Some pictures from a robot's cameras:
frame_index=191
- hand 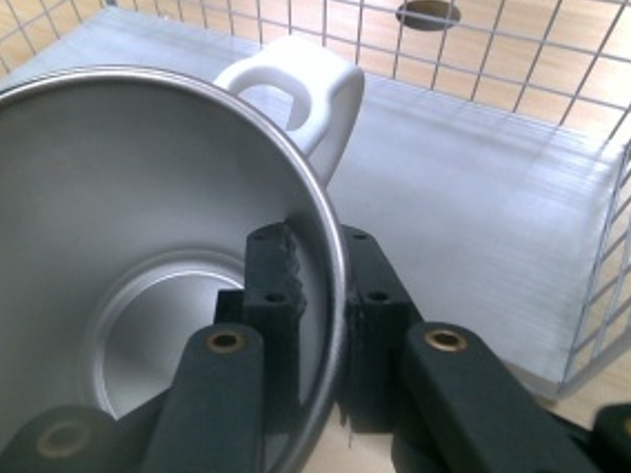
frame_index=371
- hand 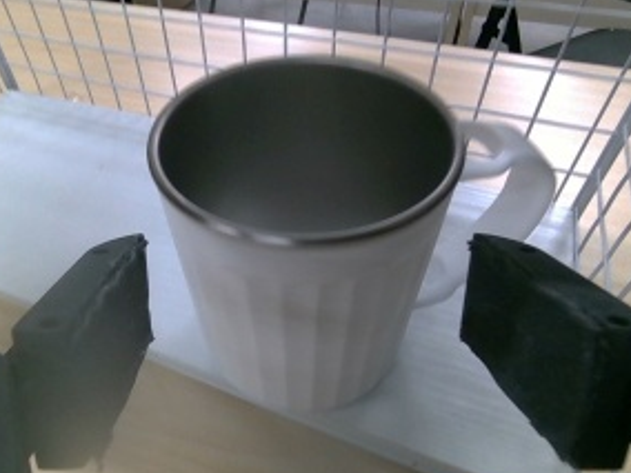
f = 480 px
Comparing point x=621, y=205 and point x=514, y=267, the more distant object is point x=621, y=205.
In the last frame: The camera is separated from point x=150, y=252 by 0.237 m.
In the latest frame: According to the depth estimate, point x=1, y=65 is 0.347 m from the camera.
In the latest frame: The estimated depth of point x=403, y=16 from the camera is 1.816 m.
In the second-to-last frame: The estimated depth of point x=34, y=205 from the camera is 0.138 m.
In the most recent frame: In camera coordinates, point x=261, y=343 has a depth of 0.148 m.
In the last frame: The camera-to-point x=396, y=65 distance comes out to 0.395 m.
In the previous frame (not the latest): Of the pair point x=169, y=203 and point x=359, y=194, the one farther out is point x=359, y=194.
